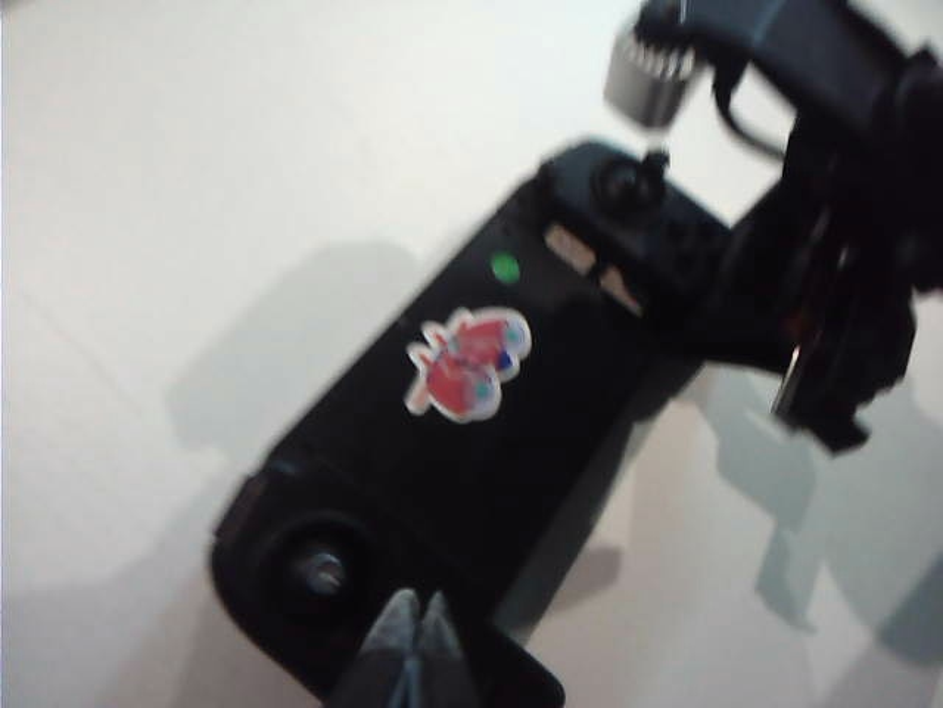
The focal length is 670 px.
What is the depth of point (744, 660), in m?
0.249
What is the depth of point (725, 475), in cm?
27.5
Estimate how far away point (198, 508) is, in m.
0.211
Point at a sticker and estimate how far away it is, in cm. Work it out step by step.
Location: (466, 357)
Edge pixels: (414, 361), (519, 367)
Apparent size = sqrt((519 - 414)^2 + (367 - 361)^2) = 105 px
Real size ≈ 3.7 cm
Depth = focal length * real size / apparent size = 670 * 3.7 / 105 = 23.6 cm
